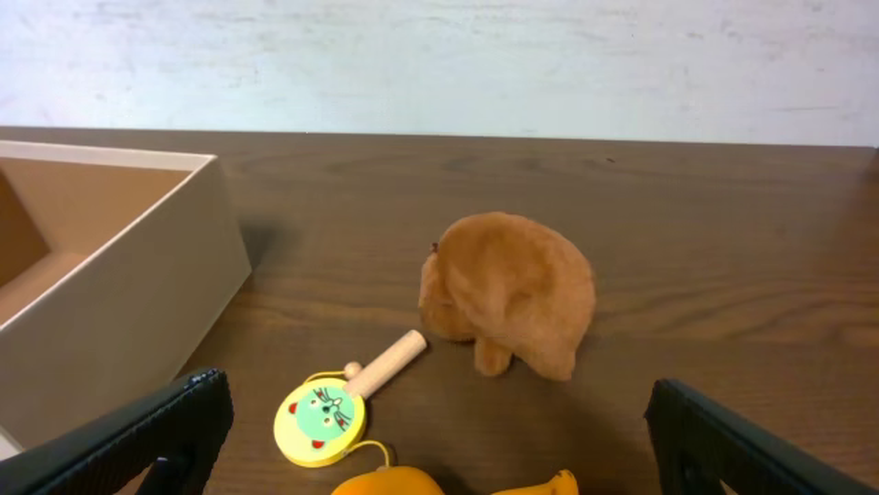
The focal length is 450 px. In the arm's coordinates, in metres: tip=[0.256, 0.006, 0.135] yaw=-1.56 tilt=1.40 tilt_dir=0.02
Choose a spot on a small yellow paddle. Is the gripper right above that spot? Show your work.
Small yellow paddle: pixel (320, 421)
Spot straight below the gripper: below the picture
Error right in the picture ≈ -0.068 m
Error up in the picture ≈ 0.086 m
Picture right, in the arm's axes = (cos(yaw), sin(yaw)) = (cos(-1.56), sin(-1.56)) = (0.011, -1.000)
Picture up, in the arm's axes = (-sin(yaw), cos(yaw)) = (1.000, 0.011)
Move = error right * picture right + error up * picture up = -0.068 * (0.011, -1.000) + 0.086 * (1.000, 0.011) = (0.085, 0.069) m
Target = tip + move = (0.256, 0.006) + (0.085, 0.069) = (0.341, 0.075) m
Length of the move = sqrt(0.085^2 + 0.069^2) = 0.109 m
Lined up (within 0.02 m)? 0.109 >= 0.02, so no
